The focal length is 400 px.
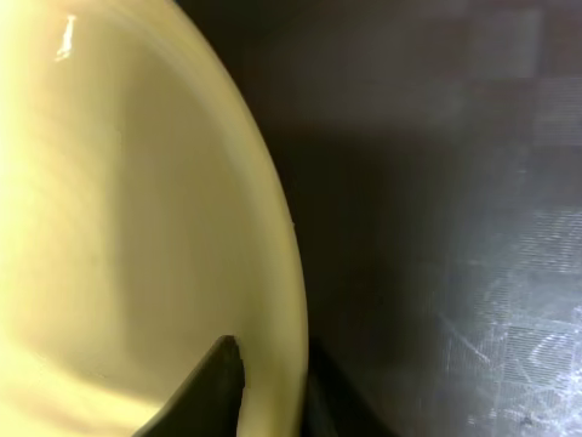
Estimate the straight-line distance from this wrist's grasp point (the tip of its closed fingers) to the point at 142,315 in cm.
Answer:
3.4

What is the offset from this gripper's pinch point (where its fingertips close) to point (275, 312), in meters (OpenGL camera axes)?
(0.004, 0.012, 0.005)

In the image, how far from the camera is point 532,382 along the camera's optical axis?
8.8 centimetres

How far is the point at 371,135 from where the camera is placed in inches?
3.50

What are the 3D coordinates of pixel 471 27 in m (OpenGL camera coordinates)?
(0.036, 0.038, -0.081)

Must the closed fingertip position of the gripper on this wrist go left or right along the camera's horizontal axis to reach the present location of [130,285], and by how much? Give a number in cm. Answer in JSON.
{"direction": "left", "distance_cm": 3.5}

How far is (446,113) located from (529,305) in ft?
0.144

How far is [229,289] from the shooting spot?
0.094 meters

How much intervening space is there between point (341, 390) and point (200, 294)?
0.044 meters

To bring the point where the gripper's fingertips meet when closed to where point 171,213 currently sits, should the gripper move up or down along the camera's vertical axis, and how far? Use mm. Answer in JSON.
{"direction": "up", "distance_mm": 35}

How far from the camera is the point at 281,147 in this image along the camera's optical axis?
0.309 ft

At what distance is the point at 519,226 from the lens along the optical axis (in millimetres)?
84

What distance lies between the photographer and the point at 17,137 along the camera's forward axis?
10.2cm

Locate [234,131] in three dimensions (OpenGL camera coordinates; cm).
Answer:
(-1.3, 2.0, -9.2)

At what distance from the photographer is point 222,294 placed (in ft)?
0.312

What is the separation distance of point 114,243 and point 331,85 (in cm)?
6.7

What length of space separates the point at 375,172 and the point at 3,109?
100 mm

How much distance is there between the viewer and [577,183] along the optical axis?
8.1 cm

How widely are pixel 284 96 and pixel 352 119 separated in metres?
0.017

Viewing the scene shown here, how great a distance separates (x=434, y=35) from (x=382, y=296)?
5.7 centimetres

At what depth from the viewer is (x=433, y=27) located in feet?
0.271

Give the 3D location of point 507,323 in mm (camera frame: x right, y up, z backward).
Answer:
(46, -23, -88)
